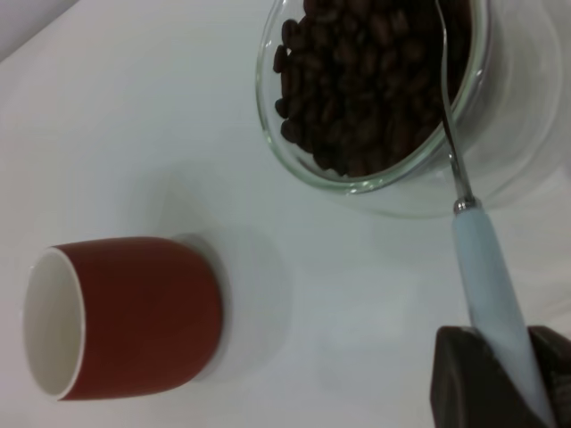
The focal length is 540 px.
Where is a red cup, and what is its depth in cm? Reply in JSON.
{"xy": [123, 311], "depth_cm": 27.6}
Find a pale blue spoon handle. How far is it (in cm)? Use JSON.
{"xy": [496, 316], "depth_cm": 11.7}
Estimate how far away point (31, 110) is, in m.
0.532
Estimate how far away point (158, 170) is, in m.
0.380
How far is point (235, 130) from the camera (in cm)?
32.7
